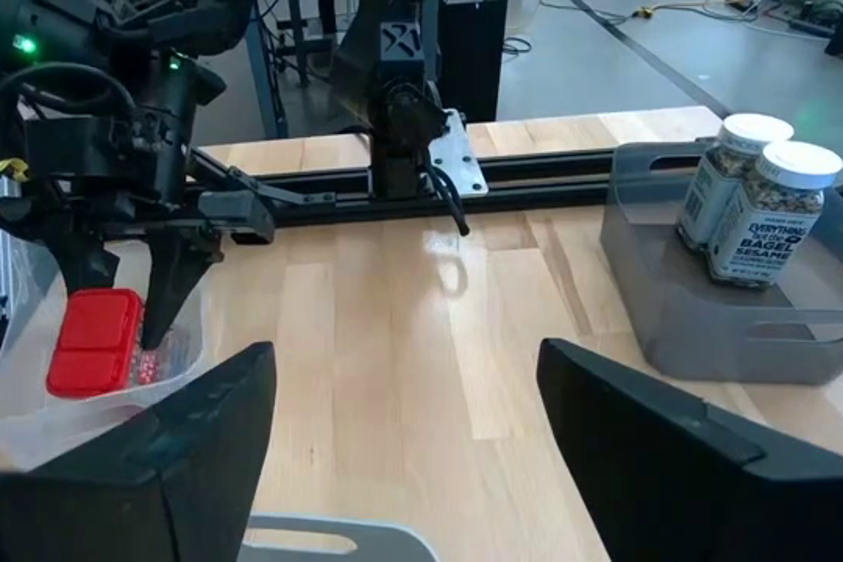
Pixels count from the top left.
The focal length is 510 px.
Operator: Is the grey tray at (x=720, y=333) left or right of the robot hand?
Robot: Right.
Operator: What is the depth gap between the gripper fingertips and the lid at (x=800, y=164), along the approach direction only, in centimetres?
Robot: 26 cm.
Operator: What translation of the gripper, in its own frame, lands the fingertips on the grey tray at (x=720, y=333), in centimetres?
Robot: 22 cm to the right / 9 cm down / 20 cm forward.
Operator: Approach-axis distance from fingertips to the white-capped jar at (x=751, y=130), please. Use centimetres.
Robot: 31 cm.
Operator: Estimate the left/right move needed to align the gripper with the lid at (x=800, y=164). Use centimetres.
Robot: 29 cm to the right.
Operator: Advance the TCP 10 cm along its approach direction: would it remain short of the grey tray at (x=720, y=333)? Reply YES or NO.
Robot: YES.
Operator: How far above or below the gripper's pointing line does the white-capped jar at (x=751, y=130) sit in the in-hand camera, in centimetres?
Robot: 3 cm up.
